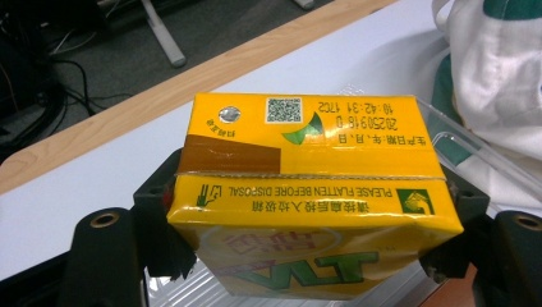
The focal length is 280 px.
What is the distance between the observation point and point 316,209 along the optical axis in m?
0.065

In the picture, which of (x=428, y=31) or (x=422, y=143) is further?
(x=428, y=31)

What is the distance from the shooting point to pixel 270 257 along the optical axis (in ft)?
0.274

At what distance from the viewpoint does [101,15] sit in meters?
1.446

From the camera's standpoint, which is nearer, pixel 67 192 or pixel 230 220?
pixel 230 220

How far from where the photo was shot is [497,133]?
190mm

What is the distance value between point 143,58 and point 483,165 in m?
1.504

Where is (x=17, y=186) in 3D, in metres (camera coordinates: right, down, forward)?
(-0.288, 0.037, 0.313)

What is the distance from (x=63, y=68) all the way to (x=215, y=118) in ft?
5.760

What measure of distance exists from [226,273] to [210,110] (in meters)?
0.061

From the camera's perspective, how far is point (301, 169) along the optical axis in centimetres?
7.0

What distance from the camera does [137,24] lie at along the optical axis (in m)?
1.561

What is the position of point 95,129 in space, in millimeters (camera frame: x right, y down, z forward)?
(-221, -30, 349)

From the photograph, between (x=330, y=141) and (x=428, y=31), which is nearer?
(x=330, y=141)

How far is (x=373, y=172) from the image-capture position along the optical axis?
7.0cm

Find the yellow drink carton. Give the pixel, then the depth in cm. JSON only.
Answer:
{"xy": [307, 184], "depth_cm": 6.8}

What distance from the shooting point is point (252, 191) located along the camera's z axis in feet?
0.222

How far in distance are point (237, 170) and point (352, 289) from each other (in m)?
0.106
